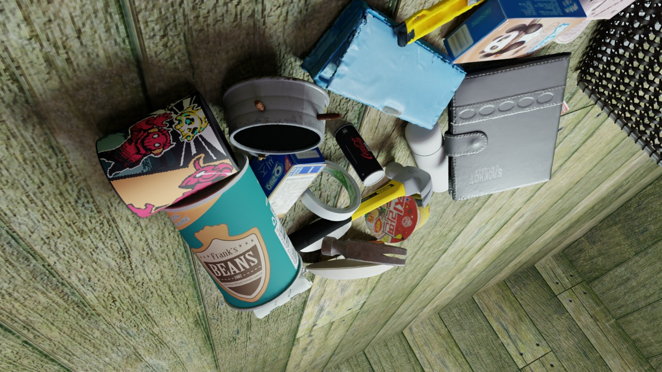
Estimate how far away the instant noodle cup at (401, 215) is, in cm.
86.9
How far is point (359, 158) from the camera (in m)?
0.593
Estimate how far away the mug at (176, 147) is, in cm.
45.5
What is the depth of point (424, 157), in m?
0.733
